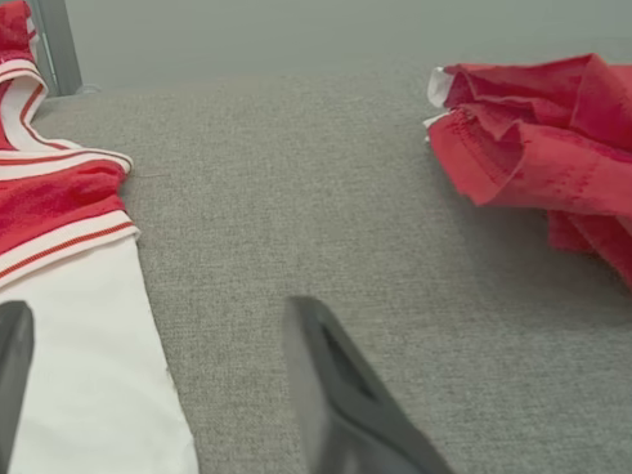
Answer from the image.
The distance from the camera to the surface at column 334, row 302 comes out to 9.3 inches.
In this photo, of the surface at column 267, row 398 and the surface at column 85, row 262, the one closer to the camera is the surface at column 267, row 398.
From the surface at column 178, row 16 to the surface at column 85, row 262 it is 21.2 inches.
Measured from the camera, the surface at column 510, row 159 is 9.4 inches away.
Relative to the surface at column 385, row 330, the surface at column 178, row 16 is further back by 19.0 inches.
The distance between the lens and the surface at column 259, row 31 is 28.9 inches.
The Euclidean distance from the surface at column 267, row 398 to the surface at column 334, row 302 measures 1.9 inches.
